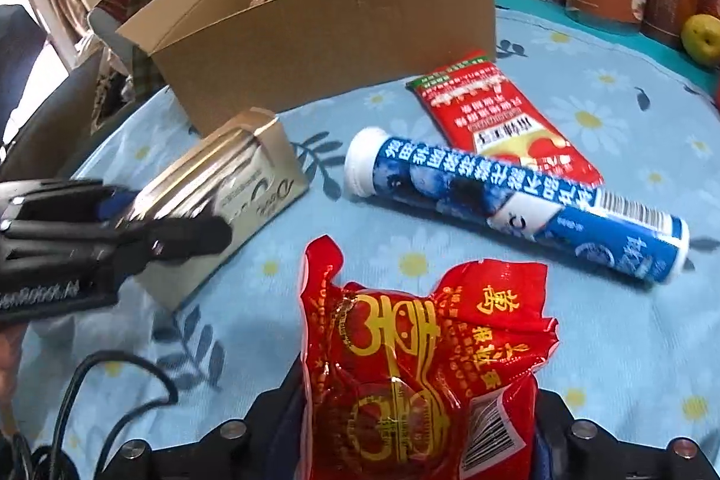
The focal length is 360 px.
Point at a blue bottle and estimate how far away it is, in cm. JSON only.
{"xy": [615, 232], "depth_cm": 11.9}
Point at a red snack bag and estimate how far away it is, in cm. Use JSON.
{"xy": [421, 392], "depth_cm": 9.4}
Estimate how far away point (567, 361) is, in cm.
12.0
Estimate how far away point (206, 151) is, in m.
0.144
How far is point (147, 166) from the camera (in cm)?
23.4
